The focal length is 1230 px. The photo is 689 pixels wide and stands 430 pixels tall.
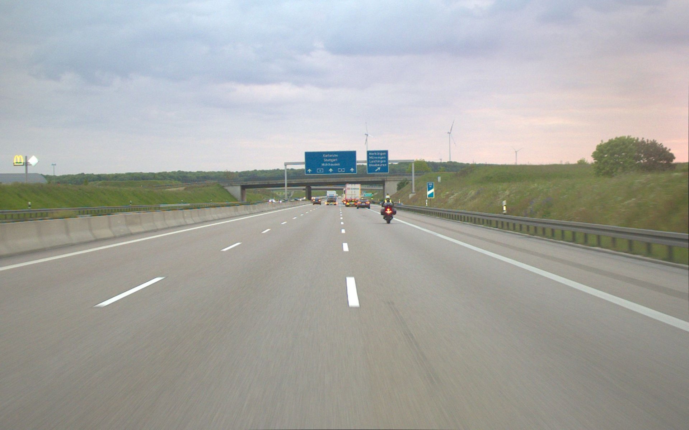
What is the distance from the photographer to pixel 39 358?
11574 millimetres

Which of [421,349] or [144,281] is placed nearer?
[421,349]

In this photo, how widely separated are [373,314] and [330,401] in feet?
22.3

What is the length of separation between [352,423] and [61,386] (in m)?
2.80

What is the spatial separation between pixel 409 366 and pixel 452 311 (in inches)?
211

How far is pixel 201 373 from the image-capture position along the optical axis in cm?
1057

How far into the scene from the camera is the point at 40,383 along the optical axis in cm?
999

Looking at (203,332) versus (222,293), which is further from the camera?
(222,293)

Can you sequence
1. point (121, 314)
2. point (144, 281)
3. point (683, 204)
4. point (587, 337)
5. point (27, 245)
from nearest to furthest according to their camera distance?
point (587, 337) < point (121, 314) < point (144, 281) < point (27, 245) < point (683, 204)

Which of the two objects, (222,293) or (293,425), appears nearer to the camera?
(293,425)

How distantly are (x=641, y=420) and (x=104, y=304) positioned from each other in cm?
1002

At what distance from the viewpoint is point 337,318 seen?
15478 mm

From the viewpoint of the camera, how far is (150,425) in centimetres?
820

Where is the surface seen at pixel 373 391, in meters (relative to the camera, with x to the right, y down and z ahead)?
(0.24, 1.40, 9.57)

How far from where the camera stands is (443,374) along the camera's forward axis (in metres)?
10.8

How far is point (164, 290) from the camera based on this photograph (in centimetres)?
1975

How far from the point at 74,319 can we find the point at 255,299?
3678mm

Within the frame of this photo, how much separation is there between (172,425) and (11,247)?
2264 centimetres

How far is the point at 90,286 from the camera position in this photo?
20321mm

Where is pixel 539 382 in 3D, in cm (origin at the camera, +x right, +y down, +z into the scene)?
(163, 142, 1019)

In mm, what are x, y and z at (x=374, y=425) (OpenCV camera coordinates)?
(217, 1443, 8294)

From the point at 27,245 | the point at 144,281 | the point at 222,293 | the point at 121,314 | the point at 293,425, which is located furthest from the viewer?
the point at 27,245

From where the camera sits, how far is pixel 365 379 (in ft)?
33.7
